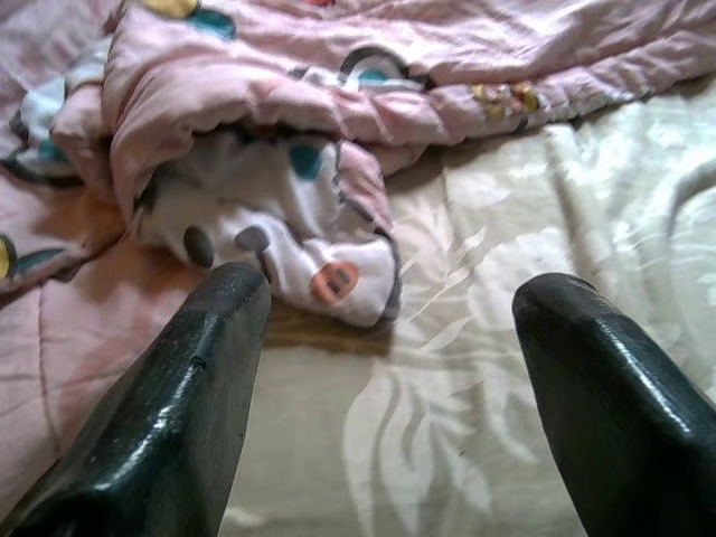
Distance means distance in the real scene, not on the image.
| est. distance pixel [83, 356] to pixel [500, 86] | 37.7 cm |
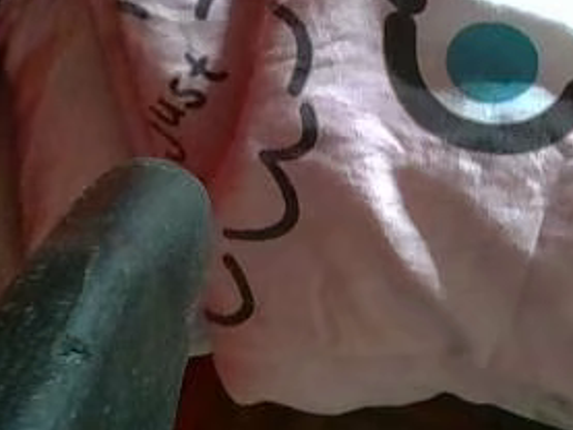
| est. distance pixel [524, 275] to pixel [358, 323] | 5.9 cm |
